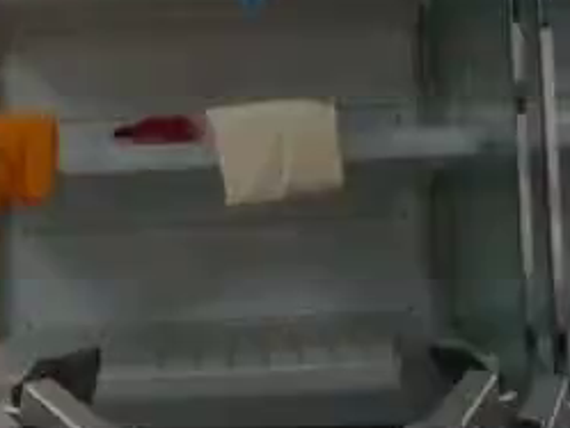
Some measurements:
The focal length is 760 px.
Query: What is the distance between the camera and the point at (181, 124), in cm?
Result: I'd say 131.2 cm.
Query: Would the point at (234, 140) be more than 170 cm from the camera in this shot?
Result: No.
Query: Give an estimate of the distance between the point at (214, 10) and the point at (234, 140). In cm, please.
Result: Looks like 45.3 cm.
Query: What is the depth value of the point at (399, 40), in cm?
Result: Roughly 158.5 cm from the viewpoint.
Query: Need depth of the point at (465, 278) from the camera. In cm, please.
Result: Roughly 138.7 cm.
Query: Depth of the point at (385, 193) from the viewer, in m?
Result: Somewhere near 1.564 m.
